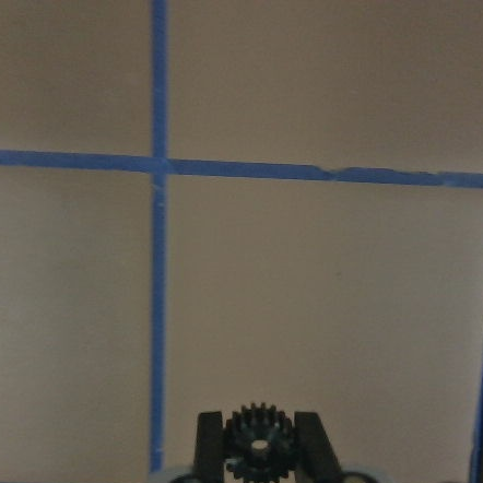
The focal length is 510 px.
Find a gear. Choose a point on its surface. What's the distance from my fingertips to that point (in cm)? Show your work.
Where the fingertips would meet: at (258, 445), depth ≈ 16.0 cm
Gear: at (258, 434), depth ≈ 14.1 cm
Forward = object depth − fingertip depth = 14.1 − 16.0 = -1.9 cm
Right of the fingertips ≈ -0.1 cm
Down from the fingertips ≈ -1.0 cm
Straight-line distance = √(forward² + right² + down²) = √((-1.9)² + (-0.1)² + (-1.0)²) = 2.1 cm
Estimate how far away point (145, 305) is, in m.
0.354
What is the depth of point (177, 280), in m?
0.351
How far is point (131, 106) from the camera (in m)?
0.330
